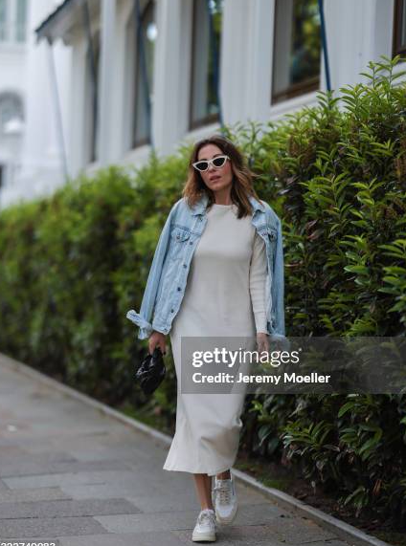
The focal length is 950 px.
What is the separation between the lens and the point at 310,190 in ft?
18.8

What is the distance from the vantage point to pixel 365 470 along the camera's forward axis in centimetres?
546

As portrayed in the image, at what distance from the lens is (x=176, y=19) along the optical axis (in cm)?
1202

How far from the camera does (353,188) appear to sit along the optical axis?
17.9ft

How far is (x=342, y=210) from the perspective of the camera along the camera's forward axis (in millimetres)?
5404

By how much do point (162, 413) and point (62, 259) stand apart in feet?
12.6

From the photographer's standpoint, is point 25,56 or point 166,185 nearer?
point 166,185

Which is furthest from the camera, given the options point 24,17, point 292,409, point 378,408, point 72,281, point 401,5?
point 24,17

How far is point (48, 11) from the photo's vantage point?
22797 millimetres

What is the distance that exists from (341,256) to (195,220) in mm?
879

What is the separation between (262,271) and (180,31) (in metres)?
7.96

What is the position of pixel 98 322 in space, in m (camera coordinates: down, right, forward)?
(0.56, -1.18, 10.72)

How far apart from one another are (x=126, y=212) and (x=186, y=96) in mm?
3273

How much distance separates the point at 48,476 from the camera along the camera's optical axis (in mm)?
6881

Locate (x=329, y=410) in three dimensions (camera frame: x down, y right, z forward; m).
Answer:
(0.82, 0.76, 5.69)

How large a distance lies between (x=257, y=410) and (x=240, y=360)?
185 centimetres

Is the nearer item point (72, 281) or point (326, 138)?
point (326, 138)

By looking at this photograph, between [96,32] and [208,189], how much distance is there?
38.6 ft

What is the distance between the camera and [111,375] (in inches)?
428

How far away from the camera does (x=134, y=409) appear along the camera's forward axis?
9.94 m

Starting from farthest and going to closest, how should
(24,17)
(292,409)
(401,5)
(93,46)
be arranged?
(24,17), (93,46), (401,5), (292,409)

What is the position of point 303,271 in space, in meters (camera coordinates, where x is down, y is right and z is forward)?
(-0.01, 0.62, 5.93)

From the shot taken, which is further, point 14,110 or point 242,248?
point 14,110
